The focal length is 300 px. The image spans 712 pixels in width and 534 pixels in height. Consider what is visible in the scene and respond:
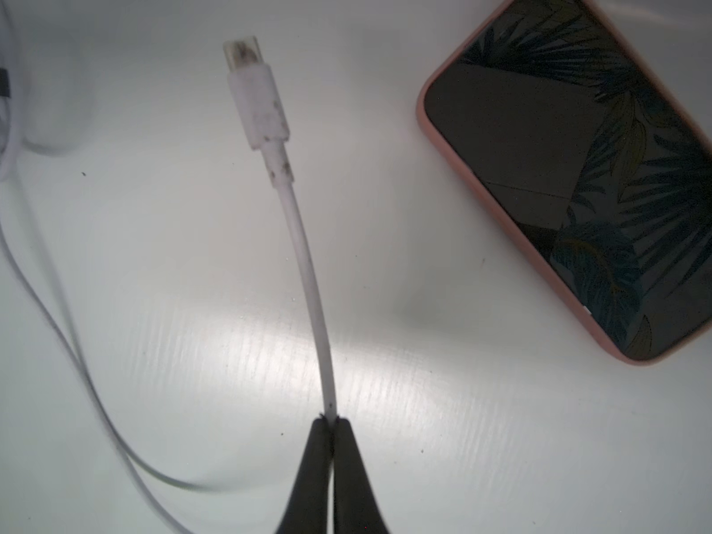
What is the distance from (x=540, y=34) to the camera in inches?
5.14

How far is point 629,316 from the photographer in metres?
0.141

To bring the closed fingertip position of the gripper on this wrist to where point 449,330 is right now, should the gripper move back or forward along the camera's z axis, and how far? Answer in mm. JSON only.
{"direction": "forward", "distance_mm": 58}

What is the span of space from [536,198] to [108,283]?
224 mm

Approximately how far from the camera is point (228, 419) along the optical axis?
0.164m

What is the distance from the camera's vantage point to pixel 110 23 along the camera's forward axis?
0.146 m

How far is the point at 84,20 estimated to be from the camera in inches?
5.76

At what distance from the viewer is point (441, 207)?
5.85 inches

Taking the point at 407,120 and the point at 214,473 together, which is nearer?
the point at 407,120

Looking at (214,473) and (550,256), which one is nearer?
(550,256)

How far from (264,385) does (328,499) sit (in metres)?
0.105

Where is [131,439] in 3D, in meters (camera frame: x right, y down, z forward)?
(-0.134, 0.096, 0.169)

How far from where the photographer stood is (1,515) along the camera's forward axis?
0.587ft

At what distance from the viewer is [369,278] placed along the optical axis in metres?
0.153

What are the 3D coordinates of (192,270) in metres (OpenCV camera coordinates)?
(-0.090, 0.002, 0.157)

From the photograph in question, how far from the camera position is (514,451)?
0.158 m

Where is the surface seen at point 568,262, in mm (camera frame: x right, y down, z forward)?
(92, -2, 140)

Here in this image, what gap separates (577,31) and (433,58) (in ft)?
0.183

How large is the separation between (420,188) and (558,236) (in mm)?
62

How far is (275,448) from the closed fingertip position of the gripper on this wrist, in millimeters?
90

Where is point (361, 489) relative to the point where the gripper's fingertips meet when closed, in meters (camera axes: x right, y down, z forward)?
(0.009, -0.004, -0.028)

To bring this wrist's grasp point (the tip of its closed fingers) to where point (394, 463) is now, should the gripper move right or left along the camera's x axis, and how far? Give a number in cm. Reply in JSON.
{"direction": "right", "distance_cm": 2.8}

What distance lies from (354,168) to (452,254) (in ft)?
0.204

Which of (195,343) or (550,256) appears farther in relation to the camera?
(195,343)

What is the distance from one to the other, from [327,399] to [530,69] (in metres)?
0.148
